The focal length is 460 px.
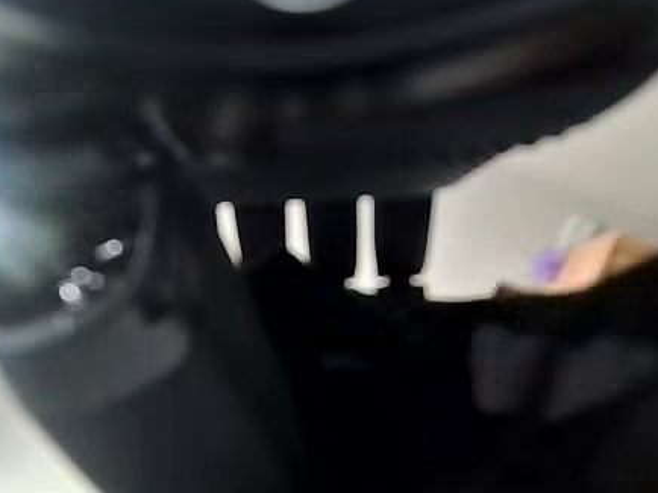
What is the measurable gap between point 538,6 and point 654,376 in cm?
7.2

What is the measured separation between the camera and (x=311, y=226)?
0.127m

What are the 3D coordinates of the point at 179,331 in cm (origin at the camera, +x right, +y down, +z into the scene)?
(-2.1, 1.2, 6.4)

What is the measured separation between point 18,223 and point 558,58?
0.072 meters

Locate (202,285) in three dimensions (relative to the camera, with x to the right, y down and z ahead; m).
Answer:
(-0.018, 0.006, 0.066)

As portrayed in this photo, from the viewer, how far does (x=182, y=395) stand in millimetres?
68

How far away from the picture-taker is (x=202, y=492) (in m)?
0.076

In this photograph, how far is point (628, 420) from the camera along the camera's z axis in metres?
0.080

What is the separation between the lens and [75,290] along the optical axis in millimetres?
60

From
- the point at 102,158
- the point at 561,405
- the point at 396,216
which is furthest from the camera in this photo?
the point at 396,216

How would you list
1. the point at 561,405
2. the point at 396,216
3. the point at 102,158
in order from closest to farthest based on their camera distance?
1. the point at 102,158
2. the point at 561,405
3. the point at 396,216

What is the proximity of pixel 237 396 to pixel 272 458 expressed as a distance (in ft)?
0.054

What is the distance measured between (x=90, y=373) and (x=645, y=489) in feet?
0.288

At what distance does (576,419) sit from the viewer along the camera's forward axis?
0.272 feet

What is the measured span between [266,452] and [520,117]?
6.8 cm

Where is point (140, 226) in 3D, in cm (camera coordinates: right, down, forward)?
(-2.5, -0.3, 6.2)

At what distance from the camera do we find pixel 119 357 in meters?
0.062

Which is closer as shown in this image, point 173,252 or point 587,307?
point 173,252

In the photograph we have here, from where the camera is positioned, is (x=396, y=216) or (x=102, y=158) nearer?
(x=102, y=158)

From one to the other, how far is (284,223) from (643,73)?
83 millimetres

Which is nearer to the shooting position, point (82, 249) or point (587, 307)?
point (82, 249)

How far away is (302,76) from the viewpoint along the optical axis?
0.059 meters

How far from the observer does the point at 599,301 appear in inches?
3.38
